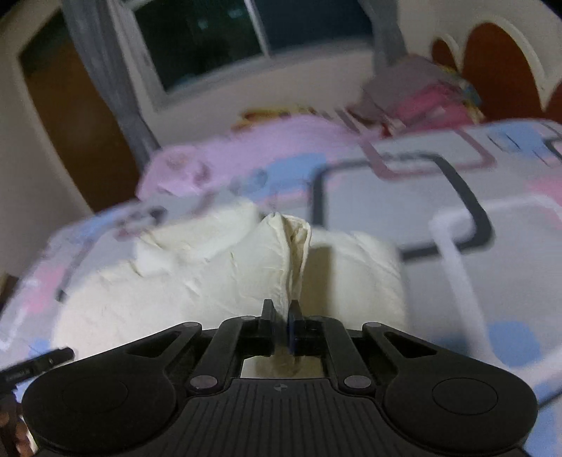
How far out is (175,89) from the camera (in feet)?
5.032

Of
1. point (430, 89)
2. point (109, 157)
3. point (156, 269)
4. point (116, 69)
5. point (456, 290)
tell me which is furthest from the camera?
point (109, 157)

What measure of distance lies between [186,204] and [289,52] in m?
1.519

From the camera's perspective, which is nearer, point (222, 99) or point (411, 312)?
point (411, 312)

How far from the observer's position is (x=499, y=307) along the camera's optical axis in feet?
0.601

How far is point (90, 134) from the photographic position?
159.8 cm

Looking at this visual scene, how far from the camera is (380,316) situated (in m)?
0.180

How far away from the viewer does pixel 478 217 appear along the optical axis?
26.8cm

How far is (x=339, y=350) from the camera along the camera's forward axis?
0.238 ft

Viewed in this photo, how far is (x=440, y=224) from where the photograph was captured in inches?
11.14

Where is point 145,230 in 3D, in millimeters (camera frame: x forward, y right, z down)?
(476, -272, -24)

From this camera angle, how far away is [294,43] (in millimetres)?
1365

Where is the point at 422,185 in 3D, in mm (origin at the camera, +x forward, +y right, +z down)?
(345, 214, -86)

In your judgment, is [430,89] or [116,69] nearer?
[430,89]

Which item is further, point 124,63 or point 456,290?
point 124,63

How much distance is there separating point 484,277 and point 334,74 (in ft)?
5.626

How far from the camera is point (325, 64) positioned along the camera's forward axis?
142.9cm

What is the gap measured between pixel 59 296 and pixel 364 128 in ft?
4.579

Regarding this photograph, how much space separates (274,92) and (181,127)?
72.7cm

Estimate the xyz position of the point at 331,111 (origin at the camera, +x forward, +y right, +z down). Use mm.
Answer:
(1509, 328, -839)

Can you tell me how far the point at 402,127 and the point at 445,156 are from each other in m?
0.760

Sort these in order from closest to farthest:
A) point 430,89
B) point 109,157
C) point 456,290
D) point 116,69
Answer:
1. point 456,290
2. point 430,89
3. point 116,69
4. point 109,157

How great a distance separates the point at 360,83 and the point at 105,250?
5.787ft
